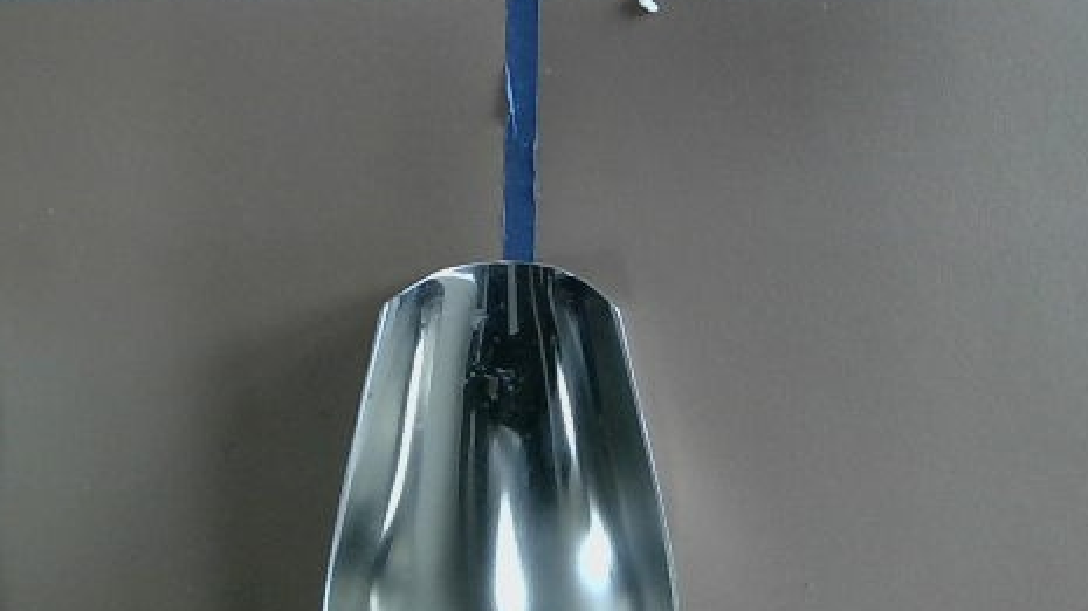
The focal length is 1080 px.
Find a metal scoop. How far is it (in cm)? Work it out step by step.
Position in the image: (494, 546)
Endpoints: (338, 512), (669, 559)
Apparent size = sqrt((669 - 338)^2 + (559 - 512)^2) = 334 px
Real size ≈ 9.5 cm
Distance from the camera = focal length * real size / apparent size = 1080 * 9.5 / 334 = 30.7 cm
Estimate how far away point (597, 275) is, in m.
0.333
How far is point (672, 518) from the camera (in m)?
0.333
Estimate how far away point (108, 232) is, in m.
0.351
